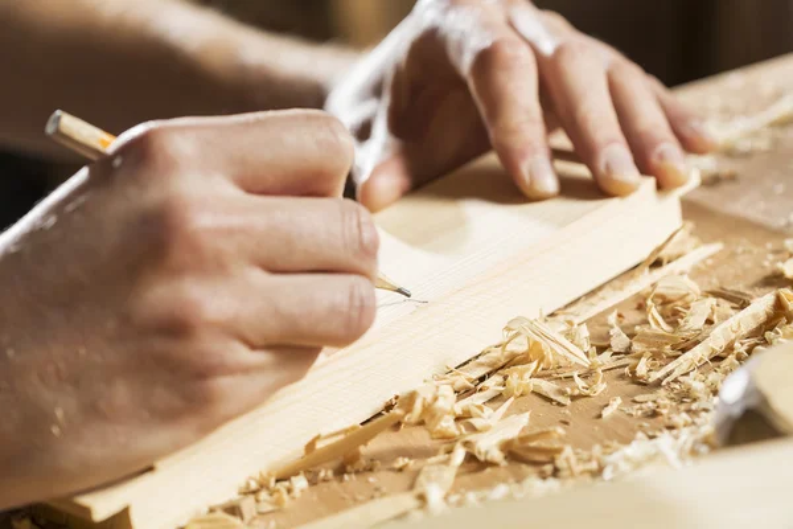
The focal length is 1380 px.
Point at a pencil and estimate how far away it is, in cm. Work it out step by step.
Position in the image: (101, 144)
Endpoints: (48, 121), (410, 295)
Apparent size = sqrt((410 - 48)^2 + (295 - 121)^2) = 402 px
Actual size: about 14.0 cm
Distance = focal length * actual size / apparent size = 1380 * 14.0 / 402 = 48.1 cm
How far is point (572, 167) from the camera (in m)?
0.654
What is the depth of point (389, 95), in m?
0.704
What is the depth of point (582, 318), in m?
0.585
